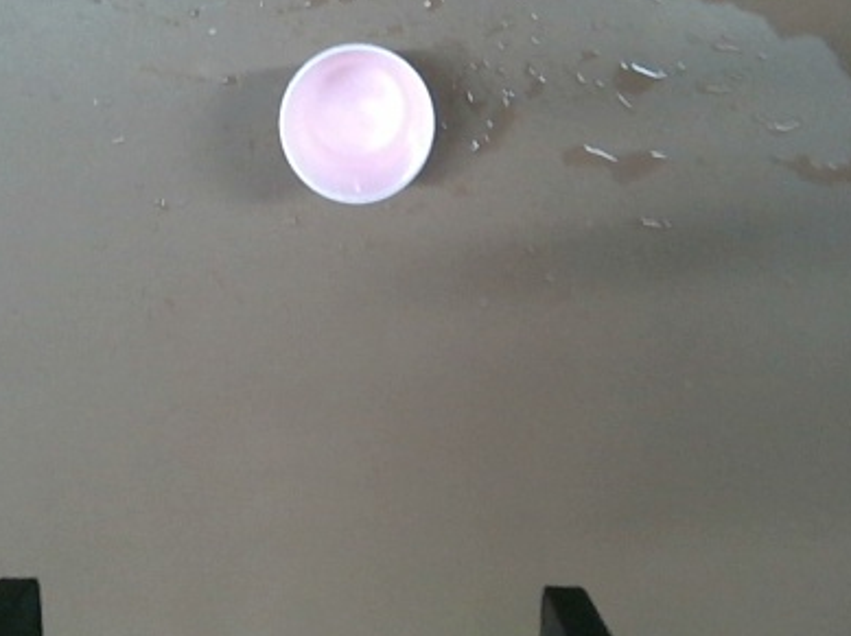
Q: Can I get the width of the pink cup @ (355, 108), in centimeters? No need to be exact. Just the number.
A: 8
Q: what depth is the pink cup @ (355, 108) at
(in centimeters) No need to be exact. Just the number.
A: 45
